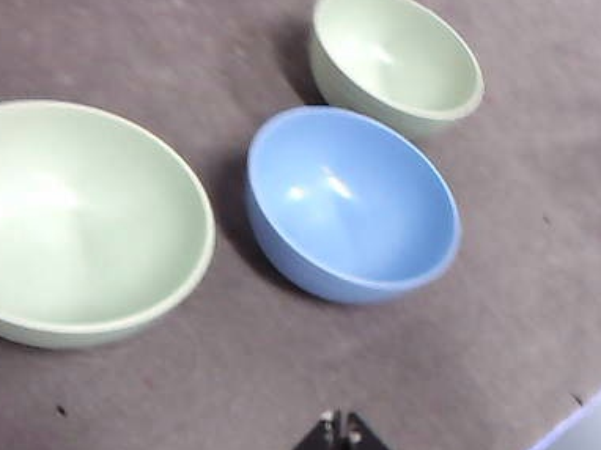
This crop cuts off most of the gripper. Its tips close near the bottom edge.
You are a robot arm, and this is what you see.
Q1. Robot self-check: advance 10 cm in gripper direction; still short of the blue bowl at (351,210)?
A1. yes

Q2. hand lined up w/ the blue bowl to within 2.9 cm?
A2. no

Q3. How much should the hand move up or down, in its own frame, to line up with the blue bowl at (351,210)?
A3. down: 4.6 cm

